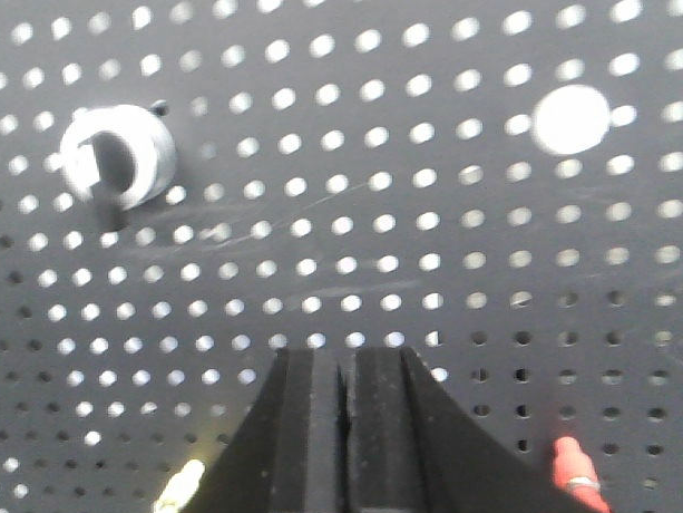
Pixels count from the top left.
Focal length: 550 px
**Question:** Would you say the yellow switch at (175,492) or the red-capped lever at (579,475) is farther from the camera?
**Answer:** From the camera's viewpoint, the farther of the yellow switch at (175,492) and the red-capped lever at (579,475) is the yellow switch.

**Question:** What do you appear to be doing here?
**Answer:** Working at an upright panel

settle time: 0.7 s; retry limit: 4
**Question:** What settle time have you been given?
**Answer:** 0.7 s

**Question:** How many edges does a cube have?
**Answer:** A cube has 12 edges.

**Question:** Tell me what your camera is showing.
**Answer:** A dark panel full of round holes fills the view, with a silver ring-shaped part at upper left, yellow and red objects near the bottom, and dark gripper fingers in the lower middle.

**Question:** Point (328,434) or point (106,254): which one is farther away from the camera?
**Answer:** Of point (328,434) and point (106,254), the one farther from the camera is point (106,254).

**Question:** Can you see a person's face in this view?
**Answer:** No, there isn't one.

